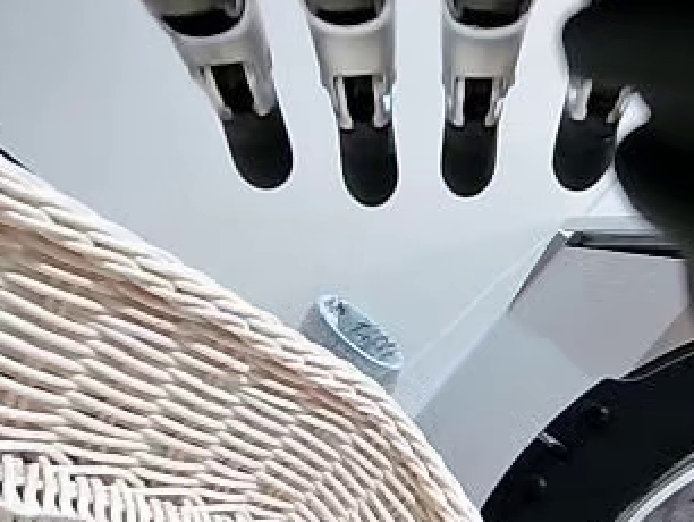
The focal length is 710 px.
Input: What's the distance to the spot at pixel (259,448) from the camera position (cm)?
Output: about 28.6 cm
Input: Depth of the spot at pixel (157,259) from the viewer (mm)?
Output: about 244 mm
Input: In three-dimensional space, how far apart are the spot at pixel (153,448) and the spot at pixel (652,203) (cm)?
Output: about 23.5 cm
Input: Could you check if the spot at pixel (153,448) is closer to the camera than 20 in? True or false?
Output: true
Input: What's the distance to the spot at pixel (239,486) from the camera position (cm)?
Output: about 28.7 cm
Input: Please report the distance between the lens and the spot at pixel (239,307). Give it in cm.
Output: about 26.3 cm
